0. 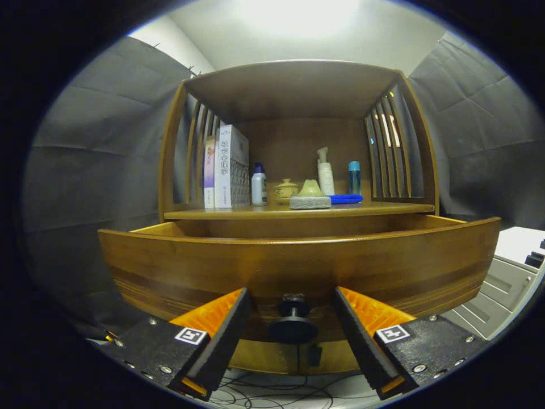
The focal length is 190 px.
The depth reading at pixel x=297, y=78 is 367 mm.
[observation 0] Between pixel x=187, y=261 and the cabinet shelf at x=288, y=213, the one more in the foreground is pixel x=187, y=261.
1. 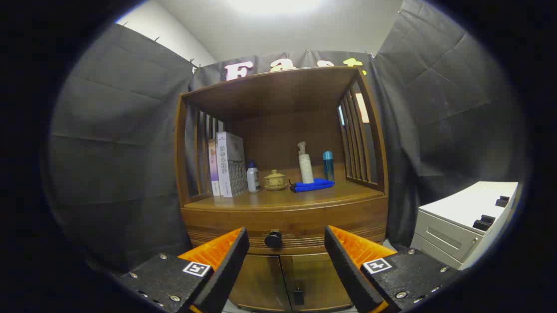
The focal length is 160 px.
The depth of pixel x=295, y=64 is 1266 mm.
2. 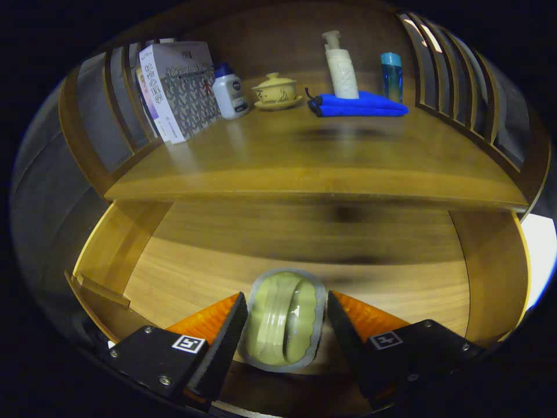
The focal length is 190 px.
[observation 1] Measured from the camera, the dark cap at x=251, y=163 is 593 mm away.
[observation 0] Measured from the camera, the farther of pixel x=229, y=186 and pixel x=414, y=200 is pixel x=229, y=186.
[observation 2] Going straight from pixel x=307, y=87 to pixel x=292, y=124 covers 211 mm.
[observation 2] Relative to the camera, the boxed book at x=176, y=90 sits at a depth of 208 mm.
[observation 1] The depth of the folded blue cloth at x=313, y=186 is 518 mm.
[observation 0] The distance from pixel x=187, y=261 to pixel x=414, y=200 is 428 mm.
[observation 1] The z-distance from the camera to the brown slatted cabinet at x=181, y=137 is 423 mm.
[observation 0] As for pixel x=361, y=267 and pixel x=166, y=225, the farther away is pixel x=166, y=225.
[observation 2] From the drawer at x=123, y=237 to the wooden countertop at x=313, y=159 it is 301 mm.
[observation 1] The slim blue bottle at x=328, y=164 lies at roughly 584 mm from the camera.
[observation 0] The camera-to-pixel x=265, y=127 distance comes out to 641 mm.
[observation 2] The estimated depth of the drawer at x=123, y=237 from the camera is 224 mm.
